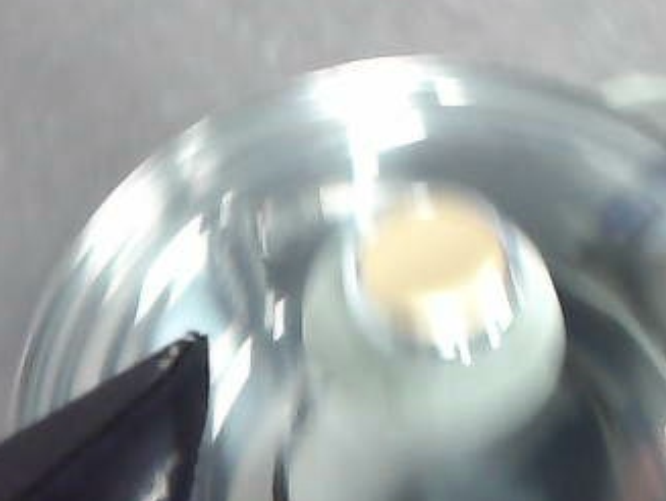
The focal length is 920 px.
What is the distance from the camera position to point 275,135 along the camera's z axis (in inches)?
12.73

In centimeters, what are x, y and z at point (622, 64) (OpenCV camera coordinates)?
(16.4, -10.6, 50.5)

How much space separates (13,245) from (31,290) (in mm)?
31

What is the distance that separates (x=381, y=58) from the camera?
53.0cm

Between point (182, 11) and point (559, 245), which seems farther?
point (182, 11)

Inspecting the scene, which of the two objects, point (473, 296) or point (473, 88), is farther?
point (473, 88)

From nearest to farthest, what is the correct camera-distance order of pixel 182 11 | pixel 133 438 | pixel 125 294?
1. pixel 133 438
2. pixel 125 294
3. pixel 182 11

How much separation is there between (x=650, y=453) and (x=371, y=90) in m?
0.16

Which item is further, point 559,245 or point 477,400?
point 559,245

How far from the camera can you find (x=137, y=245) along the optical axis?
1.007 ft

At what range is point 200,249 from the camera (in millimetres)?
310

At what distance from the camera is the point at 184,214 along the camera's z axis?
1.019ft

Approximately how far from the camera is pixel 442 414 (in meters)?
0.24

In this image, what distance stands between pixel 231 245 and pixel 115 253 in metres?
0.04

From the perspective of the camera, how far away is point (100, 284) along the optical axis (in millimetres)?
301

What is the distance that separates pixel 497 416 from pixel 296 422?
12.8cm

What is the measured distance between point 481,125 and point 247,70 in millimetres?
237

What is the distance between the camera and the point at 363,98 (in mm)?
332

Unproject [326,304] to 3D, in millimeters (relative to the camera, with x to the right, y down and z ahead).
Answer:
(-1, 14, 252)

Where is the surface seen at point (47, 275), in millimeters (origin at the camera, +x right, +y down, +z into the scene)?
(-138, 11, 483)

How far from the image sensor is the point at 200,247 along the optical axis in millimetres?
310

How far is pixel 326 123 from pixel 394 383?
11.7 cm

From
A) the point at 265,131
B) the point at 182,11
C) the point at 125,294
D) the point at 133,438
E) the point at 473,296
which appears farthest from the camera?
the point at 182,11
